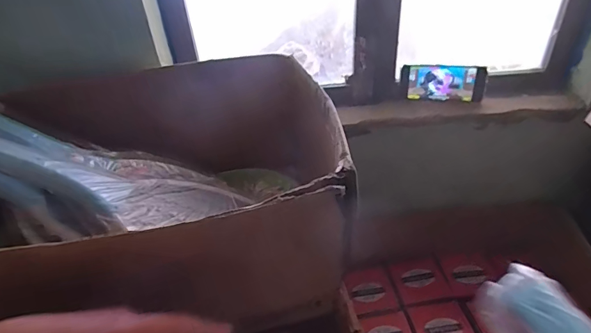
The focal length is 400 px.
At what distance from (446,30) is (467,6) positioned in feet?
0.299

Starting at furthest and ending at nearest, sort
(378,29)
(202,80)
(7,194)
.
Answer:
1. (378,29)
2. (202,80)
3. (7,194)

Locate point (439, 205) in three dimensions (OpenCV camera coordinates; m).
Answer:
(0.362, 0.098, 1.009)

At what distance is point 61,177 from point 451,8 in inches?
33.76

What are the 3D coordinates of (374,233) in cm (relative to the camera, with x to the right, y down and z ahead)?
(20.7, 17.5, 104.7)

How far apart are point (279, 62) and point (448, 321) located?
668mm

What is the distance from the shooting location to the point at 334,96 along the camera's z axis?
903 mm

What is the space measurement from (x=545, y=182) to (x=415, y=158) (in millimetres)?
333

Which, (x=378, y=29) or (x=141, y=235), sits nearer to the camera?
(x=141, y=235)

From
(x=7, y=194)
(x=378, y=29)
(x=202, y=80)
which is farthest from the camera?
(x=378, y=29)

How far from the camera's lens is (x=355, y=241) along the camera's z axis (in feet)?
3.453

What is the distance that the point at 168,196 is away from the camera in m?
0.598

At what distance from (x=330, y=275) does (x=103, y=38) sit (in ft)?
1.995

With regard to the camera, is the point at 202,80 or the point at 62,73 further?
the point at 62,73

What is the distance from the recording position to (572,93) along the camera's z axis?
819 mm

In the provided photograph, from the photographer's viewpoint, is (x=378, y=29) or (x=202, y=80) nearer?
(x=202, y=80)

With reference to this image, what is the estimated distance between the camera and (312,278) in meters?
0.488

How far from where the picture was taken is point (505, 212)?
100.8 centimetres

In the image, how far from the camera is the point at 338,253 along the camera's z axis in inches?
18.69

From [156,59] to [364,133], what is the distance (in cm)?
45.8

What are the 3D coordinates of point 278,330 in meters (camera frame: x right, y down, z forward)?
(-0.024, 0.232, 0.566)

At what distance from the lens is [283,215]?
41.1cm

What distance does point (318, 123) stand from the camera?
0.825m
